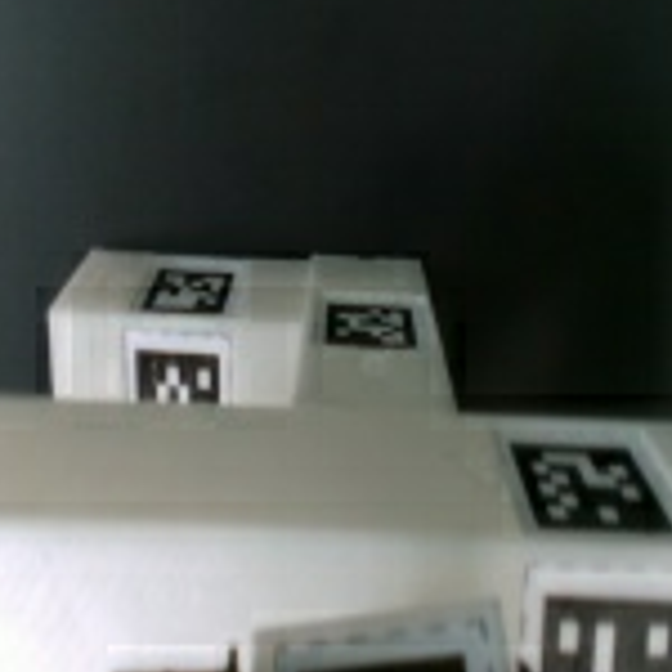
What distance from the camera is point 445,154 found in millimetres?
189

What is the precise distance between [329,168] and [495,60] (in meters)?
0.046

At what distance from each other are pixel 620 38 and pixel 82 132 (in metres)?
0.141

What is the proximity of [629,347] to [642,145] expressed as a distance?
3.1 cm

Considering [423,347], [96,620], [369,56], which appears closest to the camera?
[96,620]

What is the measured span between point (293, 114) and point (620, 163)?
87 mm

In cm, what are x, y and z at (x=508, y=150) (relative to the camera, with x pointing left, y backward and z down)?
(-4.6, -18.8, -2.8)

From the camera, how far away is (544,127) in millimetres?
187

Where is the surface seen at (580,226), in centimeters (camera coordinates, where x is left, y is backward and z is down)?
(-6.6, -19.1, -1.7)

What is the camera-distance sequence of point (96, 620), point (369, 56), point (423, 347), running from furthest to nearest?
point (369, 56) → point (423, 347) → point (96, 620)

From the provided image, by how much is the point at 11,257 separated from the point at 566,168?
0.151 metres

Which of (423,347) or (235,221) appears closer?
(423,347)

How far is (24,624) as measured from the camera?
11.0 centimetres

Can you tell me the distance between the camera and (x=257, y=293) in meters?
0.153

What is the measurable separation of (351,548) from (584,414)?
127 mm

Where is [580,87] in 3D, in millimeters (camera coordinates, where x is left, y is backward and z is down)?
(-64, -186, -36)

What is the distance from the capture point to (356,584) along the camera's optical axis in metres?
0.094

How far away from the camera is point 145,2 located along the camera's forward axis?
0.184m

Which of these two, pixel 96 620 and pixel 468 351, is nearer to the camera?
pixel 96 620

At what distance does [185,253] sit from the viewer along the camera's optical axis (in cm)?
19.4

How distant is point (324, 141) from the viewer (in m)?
0.188

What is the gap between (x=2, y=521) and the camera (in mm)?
108
